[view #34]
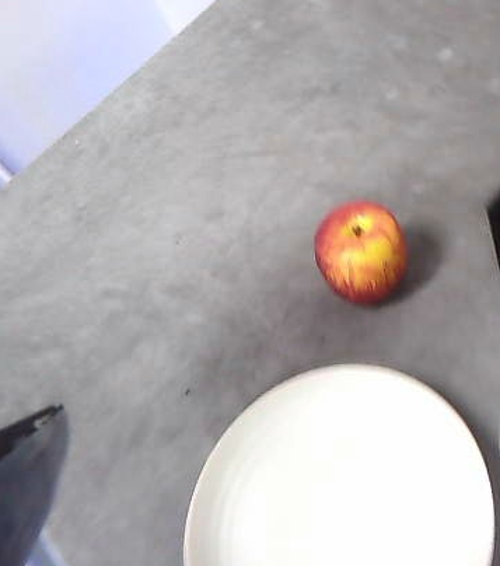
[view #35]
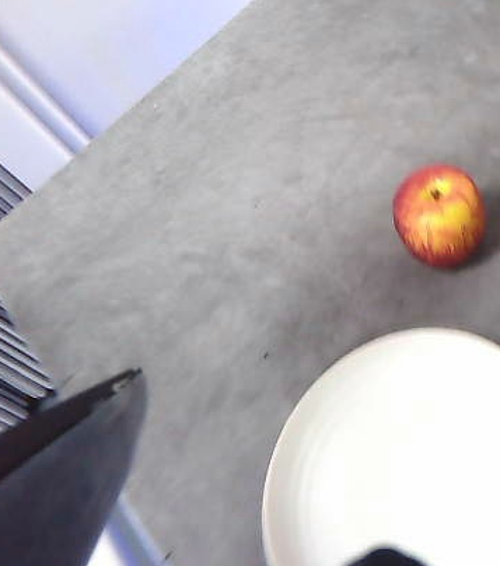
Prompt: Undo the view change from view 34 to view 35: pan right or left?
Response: right

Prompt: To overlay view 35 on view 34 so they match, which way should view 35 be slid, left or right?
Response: left

